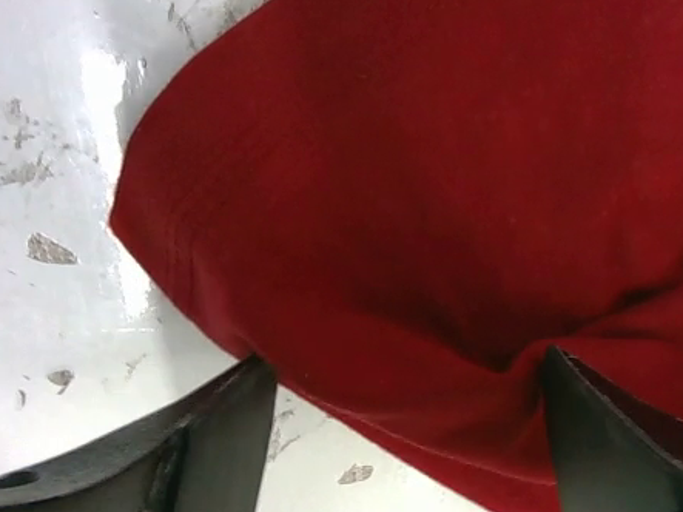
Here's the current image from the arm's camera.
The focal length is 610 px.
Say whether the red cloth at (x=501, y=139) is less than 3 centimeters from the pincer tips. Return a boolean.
false
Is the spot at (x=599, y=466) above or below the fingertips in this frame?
below
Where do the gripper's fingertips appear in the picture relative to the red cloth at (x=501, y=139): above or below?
below
